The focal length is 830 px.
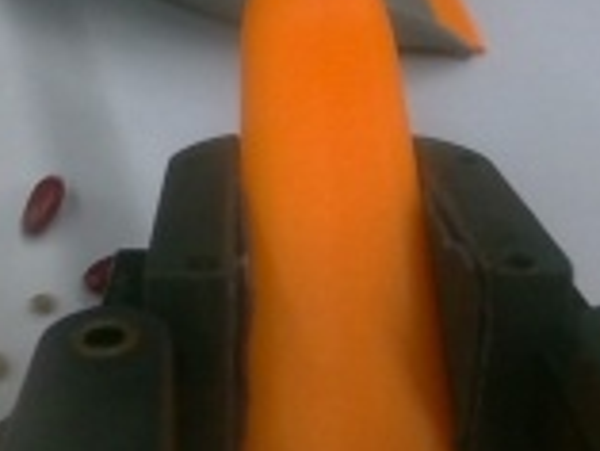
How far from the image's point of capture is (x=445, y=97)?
24.5 centimetres

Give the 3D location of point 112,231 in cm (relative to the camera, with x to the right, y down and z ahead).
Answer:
(-4.4, 0.1, 19.5)

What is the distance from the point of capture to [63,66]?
0.728 ft

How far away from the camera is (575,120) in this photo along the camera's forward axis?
25.0 centimetres

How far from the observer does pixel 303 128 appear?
82 millimetres

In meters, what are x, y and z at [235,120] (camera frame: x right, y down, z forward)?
(-0.018, -0.029, 0.223)

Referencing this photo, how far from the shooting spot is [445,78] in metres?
0.249

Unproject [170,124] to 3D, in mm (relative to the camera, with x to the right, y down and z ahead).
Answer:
(-35, -27, 217)

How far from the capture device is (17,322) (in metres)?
0.176

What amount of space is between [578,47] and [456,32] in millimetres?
45

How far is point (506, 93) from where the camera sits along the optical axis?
25.1cm

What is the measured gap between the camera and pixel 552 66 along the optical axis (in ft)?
0.862

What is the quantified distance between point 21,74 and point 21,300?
70 mm

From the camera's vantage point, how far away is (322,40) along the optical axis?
8.8cm
